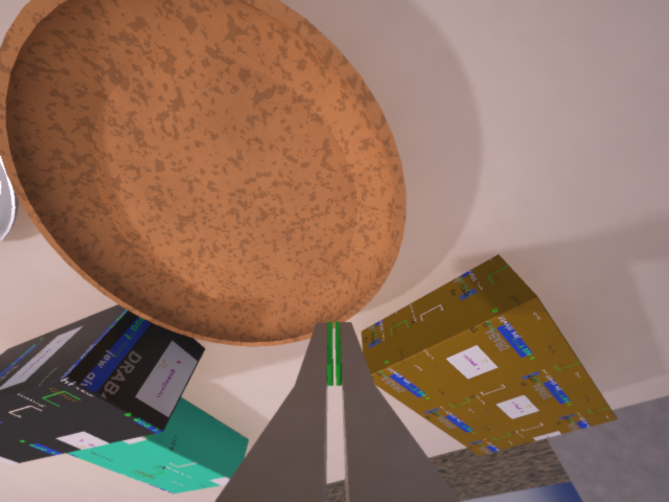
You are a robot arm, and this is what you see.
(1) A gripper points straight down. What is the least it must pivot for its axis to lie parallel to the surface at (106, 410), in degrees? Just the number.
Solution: 90
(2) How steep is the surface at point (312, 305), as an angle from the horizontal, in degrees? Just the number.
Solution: 33
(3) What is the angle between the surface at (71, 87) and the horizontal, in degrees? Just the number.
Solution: 33
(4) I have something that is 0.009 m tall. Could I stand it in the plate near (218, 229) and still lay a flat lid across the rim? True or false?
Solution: true
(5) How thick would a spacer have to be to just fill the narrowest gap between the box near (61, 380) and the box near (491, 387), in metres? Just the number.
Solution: 0.137
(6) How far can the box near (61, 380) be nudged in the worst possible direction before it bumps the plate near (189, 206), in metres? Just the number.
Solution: 0.014
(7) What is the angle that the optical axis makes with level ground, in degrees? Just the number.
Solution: 57
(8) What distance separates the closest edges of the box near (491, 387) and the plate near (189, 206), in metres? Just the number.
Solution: 0.038
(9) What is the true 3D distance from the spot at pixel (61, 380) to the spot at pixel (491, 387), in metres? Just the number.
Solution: 0.259
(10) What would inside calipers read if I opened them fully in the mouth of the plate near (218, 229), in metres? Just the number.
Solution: 0.178
